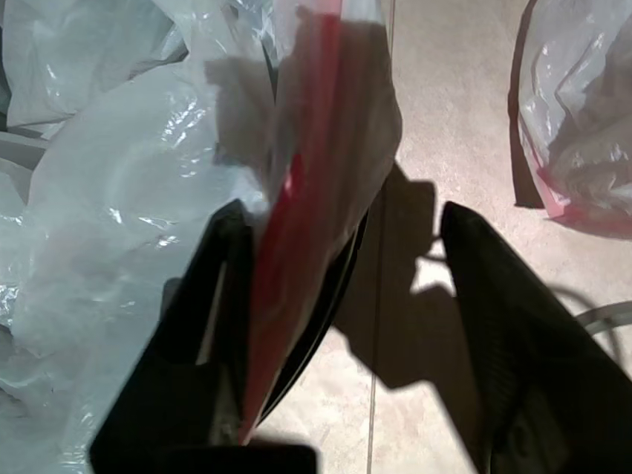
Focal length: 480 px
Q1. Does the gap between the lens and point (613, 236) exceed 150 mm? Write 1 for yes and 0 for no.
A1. 1

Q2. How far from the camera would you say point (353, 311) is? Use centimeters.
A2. 40.3 cm.

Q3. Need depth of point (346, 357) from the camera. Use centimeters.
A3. 40.7 cm.

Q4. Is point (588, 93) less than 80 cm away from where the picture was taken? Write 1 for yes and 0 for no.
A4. 1

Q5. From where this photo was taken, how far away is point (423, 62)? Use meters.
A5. 0.379 m.

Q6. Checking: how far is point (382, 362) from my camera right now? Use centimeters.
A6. 40.3 cm.

